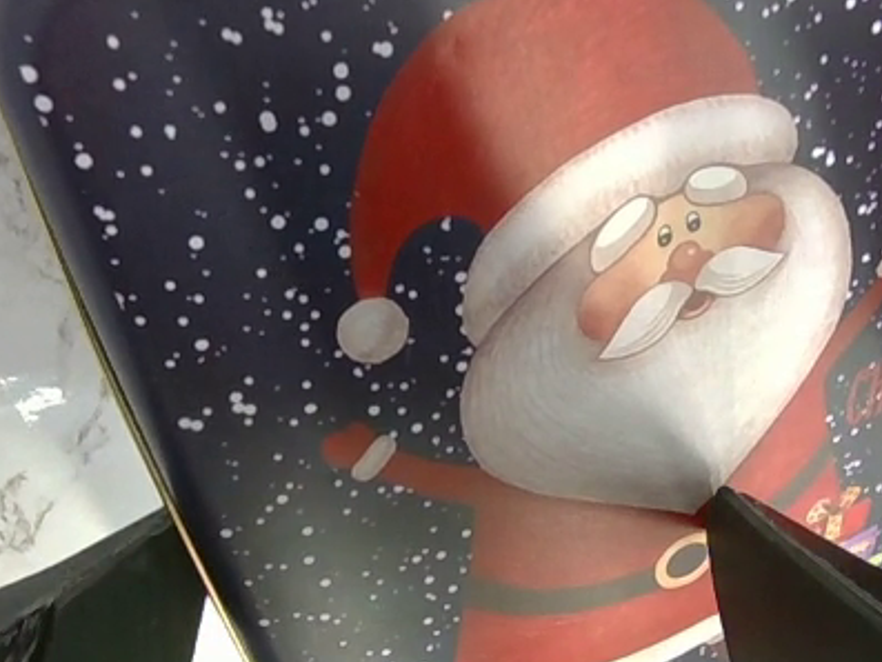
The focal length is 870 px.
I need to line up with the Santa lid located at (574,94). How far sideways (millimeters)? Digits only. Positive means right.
+14

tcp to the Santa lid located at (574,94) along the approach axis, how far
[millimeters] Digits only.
7

